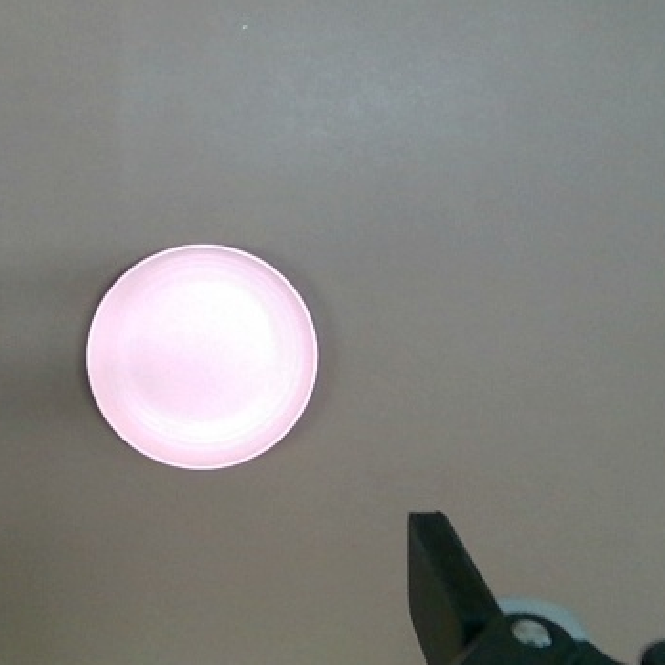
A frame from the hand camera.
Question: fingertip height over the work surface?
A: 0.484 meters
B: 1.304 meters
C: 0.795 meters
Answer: A

